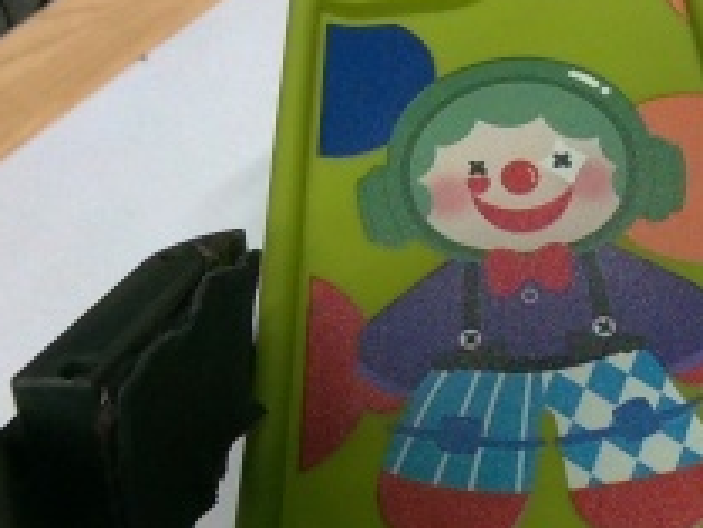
**Where along the depth axis is the green phone case at (539,267), counting from the camera, in cm? Format: JSON**
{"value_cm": 9.0}

**Judging from the image, how far is the green phone case at (539,267) from the spot at (412,247), in cm? Format: JSON**
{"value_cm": 1.7}

**Identify whichever of the spot at (600,391) and the spot at (169,173) lies farther from the camera. Format: JSON**
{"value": "spot at (169,173)"}

**Relative to the camera, is the spot at (210,227) farther off than the spot at (580,15)? Format: JSON**
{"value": true}

**What's the z-distance of the spot at (412,247) from the camera, in cm? Format: JSON**
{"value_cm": 9.6}

**what is distance of the spot at (684,324) to the camera
Answer in cm. Format: JSON**
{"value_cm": 8.4}

